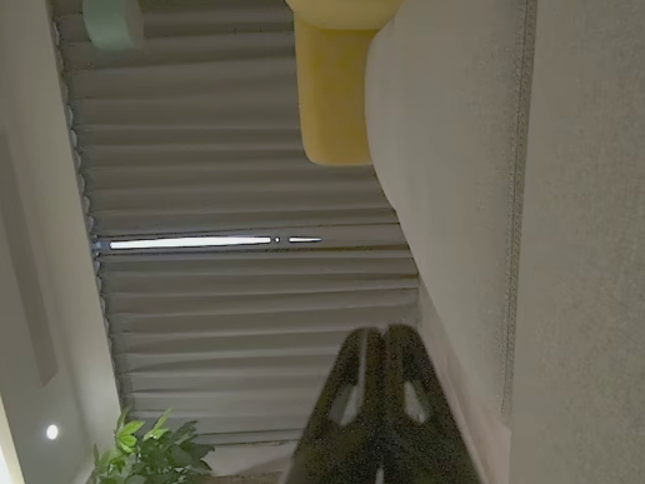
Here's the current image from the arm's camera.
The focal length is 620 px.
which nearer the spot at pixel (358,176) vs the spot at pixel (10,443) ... the spot at pixel (10,443)
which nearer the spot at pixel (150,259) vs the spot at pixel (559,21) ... the spot at pixel (559,21)
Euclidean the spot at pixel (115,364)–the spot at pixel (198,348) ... 0.6 meters
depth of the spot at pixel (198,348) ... 4.2 meters
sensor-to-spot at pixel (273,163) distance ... 3.9 meters
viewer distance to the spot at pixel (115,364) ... 4.3 meters
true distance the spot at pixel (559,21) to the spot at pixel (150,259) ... 3.9 meters
